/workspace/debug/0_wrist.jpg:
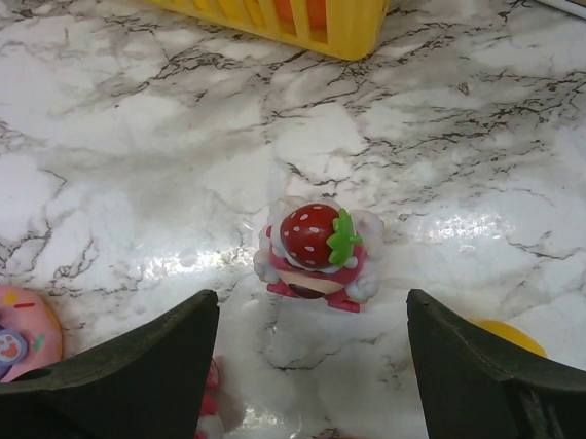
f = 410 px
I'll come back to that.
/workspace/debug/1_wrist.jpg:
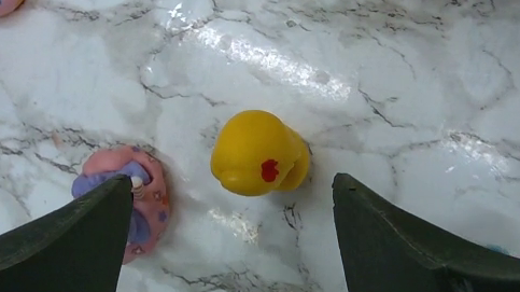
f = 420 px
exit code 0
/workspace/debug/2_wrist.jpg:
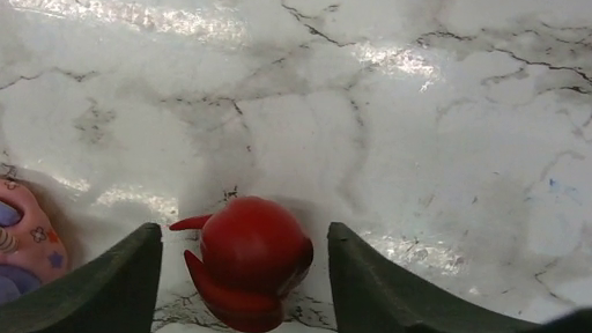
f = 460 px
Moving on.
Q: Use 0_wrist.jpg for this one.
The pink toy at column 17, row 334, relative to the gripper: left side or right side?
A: I'm going with left.
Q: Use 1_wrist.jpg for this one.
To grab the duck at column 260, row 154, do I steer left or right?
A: Right, no doubt.
